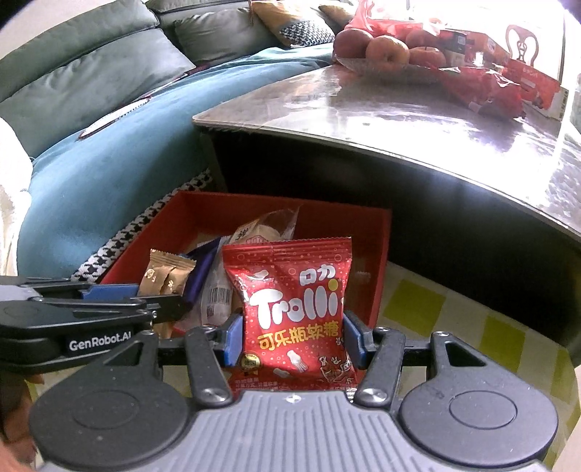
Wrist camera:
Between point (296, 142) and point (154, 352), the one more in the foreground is point (154, 352).
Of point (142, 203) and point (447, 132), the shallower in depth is point (447, 132).
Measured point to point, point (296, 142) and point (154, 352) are 9 inches apart.
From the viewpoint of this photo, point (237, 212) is 13 inches away.
